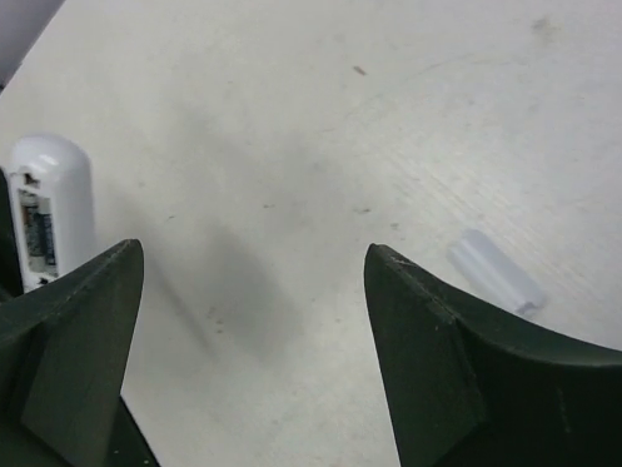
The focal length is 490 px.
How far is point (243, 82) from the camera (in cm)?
44.6
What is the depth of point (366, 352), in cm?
34.1
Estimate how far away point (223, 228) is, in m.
0.422
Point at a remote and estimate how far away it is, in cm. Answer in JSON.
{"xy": [53, 205], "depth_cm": 22.9}
